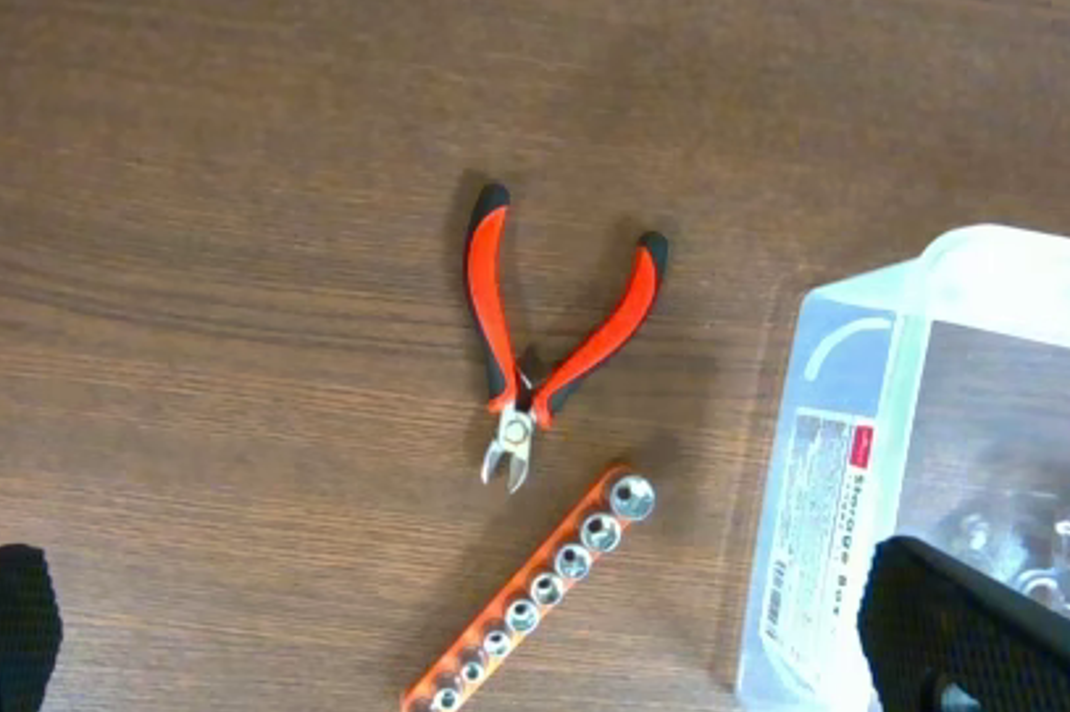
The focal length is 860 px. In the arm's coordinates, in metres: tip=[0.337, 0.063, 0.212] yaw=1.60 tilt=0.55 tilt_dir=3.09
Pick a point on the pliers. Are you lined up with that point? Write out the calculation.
Pliers: at (524, 405)
Where the gripper would land: (433, 430)
Gap right in the image ≈ 0.033 m
Gap up in the image ≈ 0.010 m
Image right, in the arm's axes = (cos(yaw), sin(yaw)) = (cos(1.60), sin(1.60)) = (-0.029, 1.000)
Image up, in the arm's axes = (-sin(yaw), cos(yaw)) = (-1.000, -0.029)
Move = gap right × image right + gap up × image up = 0.033 × (-0.029, 1.000) + 0.010 × (-1.000, -0.029) = (-0.011, 0.033) m
Target = tip + move = (0.337, 0.063) + (-0.011, 0.033) = (0.326, 0.096) m
Distance to move = √((-0.011)² + 0.033²) = 0.035 m
Lined up (within 0.02 m)? 0.035 ≥ 0.02, so no
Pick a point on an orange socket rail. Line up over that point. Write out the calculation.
Orange socket rail: at (616, 503)
Where the gripper would land: (433, 430)
Gap right in the image ≈ 0.066 m
Gap up in the image ≈ -0.025 m
Image right, in the arm's axes = (cos(yaw), sin(yaw)) = (cos(1.60), sin(1.60)) = (-0.029, 1.000)
Image up, in the arm's axes = (-sin(yaw), cos(yaw)) = (-1.000, -0.029)
Move = gap right × image right + gap up × image up = 0.066 × (-0.029, 1.000) + (-0.025) × (-1.000, -0.029) = (0.023, 0.067) m
Target = tip + move = (0.337, 0.063) + (0.023, 0.067) = (0.360, 0.130) m
Distance to move = √(0.023² + 0.067²) = 0.071 m
Lined up to begin with (within 0.02 m)? 0.071 ≥ 0.02, so no
